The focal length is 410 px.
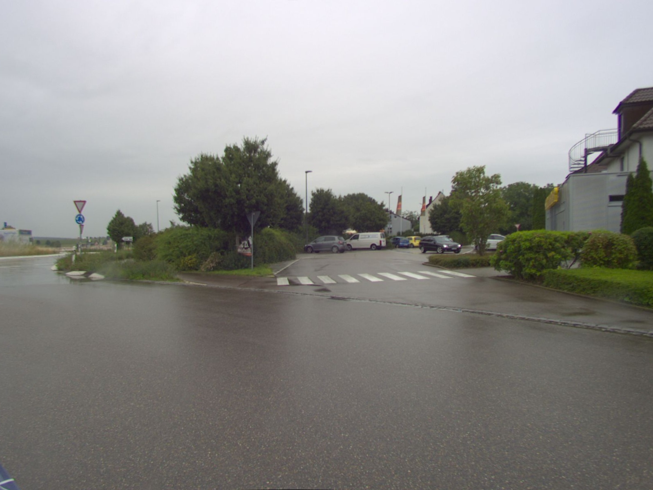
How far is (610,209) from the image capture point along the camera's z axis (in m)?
19.3

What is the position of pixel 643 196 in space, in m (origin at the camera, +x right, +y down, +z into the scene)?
(11.91, -1.79, 16.35)

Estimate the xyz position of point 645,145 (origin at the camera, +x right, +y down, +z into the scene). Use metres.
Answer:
(16.74, -5.09, 22.88)

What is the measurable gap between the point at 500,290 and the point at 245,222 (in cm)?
1183

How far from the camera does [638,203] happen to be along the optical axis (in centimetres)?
1640

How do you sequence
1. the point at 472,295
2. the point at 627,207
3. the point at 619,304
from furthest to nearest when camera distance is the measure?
the point at 627,207 → the point at 472,295 → the point at 619,304

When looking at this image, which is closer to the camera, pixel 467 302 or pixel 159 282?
pixel 467 302

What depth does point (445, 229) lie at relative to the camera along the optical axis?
58.2m

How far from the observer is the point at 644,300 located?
342 inches

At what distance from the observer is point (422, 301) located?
9845 millimetres

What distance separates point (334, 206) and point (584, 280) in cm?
3596

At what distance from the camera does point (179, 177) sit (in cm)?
2442

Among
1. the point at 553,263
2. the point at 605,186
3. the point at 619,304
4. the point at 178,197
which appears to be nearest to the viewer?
the point at 619,304

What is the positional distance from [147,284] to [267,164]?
764cm

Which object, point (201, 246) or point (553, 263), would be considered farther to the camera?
point (201, 246)

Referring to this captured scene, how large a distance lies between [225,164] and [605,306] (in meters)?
15.4

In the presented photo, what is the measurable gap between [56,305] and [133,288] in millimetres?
6713

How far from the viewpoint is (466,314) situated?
27.5ft

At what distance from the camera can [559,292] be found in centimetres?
1066

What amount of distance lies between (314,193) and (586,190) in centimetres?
3012

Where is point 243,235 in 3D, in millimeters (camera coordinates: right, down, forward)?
(-4695, -518, 22715)

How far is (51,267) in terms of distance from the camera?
23.5 meters

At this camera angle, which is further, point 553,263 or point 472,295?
point 553,263
